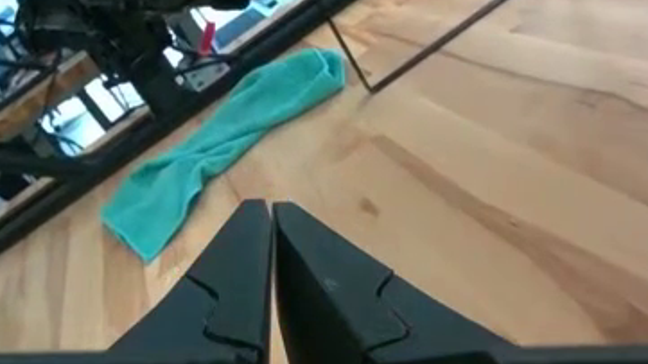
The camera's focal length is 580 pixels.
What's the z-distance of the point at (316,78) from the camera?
555 millimeters
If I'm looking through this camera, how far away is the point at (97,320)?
457 millimeters
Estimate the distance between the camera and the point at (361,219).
393 millimeters
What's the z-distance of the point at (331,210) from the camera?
417 millimeters
